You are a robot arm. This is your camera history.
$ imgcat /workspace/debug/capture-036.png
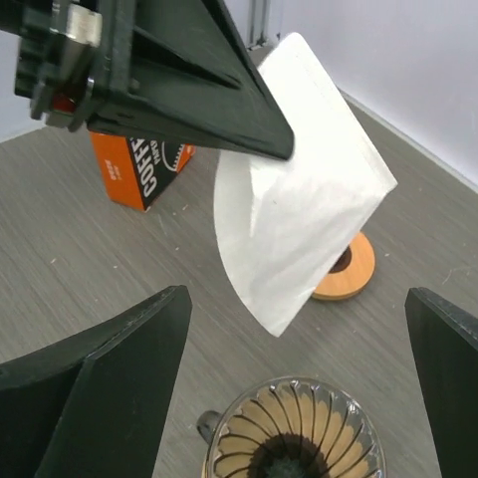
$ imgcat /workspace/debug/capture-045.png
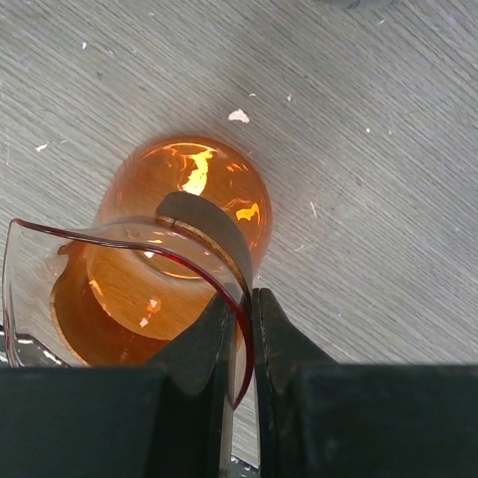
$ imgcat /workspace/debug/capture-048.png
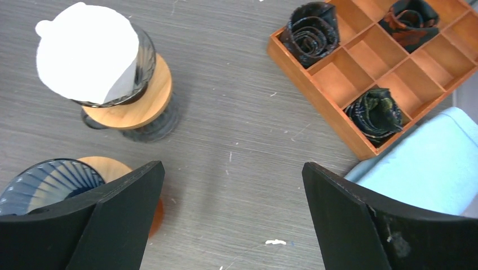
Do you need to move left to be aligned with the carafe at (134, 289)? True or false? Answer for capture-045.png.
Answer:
True
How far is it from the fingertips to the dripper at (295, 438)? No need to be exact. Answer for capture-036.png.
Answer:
It measures 21 centimetres.
